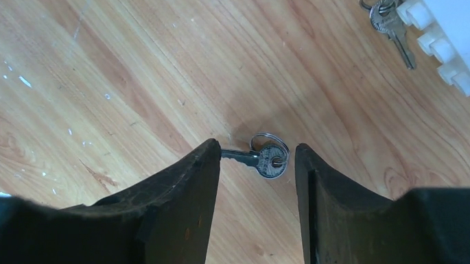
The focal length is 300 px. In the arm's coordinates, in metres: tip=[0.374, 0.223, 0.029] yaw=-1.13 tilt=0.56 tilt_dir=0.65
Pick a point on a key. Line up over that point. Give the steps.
Key: pixel (389, 25)
Spot straight below the gripper: (260, 137)
Gap right in the image ≈ 0.059 m
Gap up in the image ≈ 0.060 m
Image right, in the arm's axes = (cos(yaw), sin(yaw)) = (cos(-1.13), sin(-1.13)) = (0.427, -0.904)
Image up, in the arm's axes = (-sin(yaw), cos(yaw)) = (0.904, 0.427)
Move = gap right × image right + gap up × image up = 0.059 × (0.427, -0.904) + 0.060 × (0.904, 0.427) = (0.079, -0.028) m
Target = tip + move = (0.374, 0.223) + (0.079, -0.028) = (0.453, 0.195) m
Distance to move = √(0.079² + (-0.028)²) = 0.084 m
Lined up already (within 0.02 m)? 0.084 ≥ 0.02, so no
